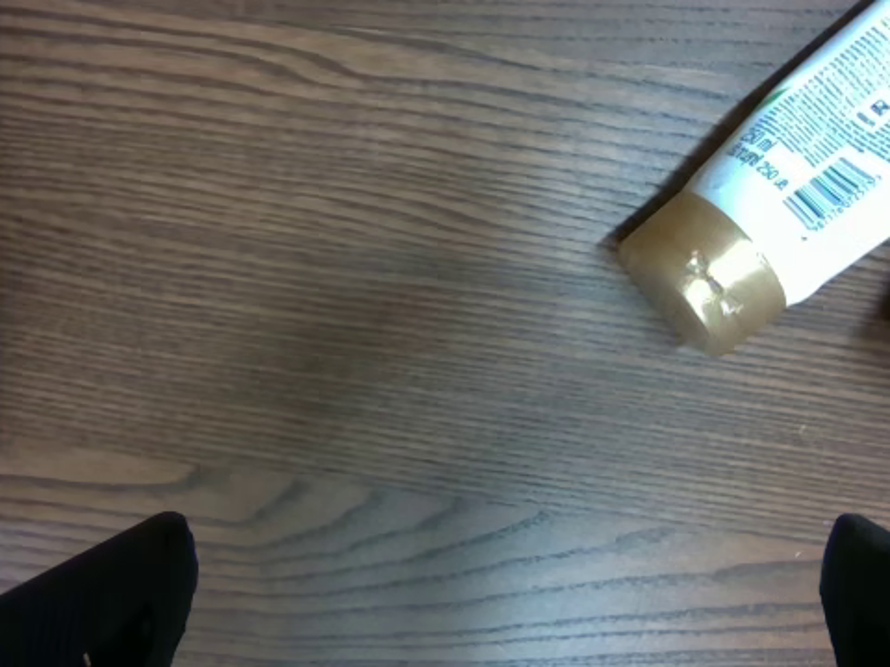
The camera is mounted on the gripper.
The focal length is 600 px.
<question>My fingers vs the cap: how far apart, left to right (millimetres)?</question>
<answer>56 to the right</answer>
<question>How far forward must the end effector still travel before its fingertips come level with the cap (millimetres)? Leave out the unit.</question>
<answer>90</answer>
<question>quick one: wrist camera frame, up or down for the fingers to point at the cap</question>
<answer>up</answer>
